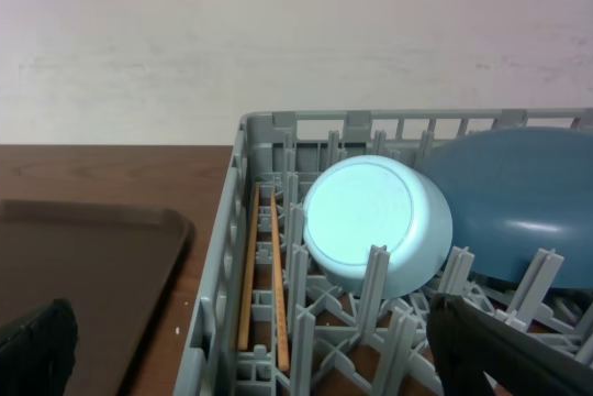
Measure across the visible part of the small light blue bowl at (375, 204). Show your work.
Physical span ≈ 10.8 cm
Edges: (305, 226), (451, 226)
Apparent span = 451 - 305 = 146 px
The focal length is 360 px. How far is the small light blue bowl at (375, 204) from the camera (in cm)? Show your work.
Distance from the camera = focal length * physical span / apparent span = 360 * 10.8 / 146 = 26.6 cm
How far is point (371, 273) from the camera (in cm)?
24.1
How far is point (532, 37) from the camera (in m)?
0.484
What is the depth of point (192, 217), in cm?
43.9
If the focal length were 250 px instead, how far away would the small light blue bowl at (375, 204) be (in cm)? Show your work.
Distance from the camera = focal length * physical span / apparent span = 250 * 10.8 / 146 = 18.5 cm
